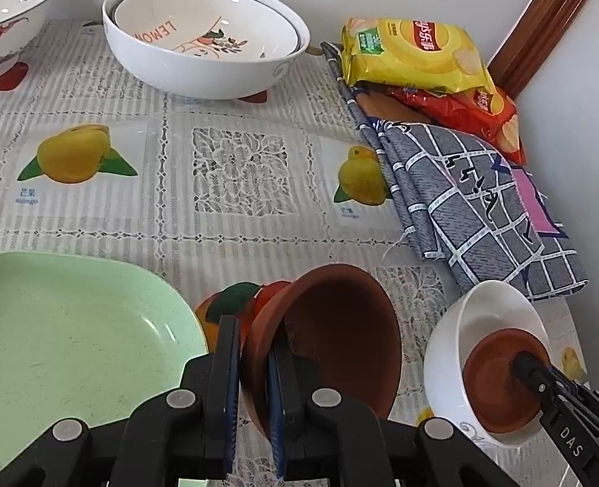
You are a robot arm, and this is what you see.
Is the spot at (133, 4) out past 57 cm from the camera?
no

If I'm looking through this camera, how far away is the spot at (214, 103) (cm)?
roughly 30.9 cm

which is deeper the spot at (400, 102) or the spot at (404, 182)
the spot at (400, 102)

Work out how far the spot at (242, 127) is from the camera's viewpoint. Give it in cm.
roughly 30.1 cm

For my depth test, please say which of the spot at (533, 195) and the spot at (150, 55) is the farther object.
the spot at (533, 195)

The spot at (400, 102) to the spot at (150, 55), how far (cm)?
roughly 31.1 cm

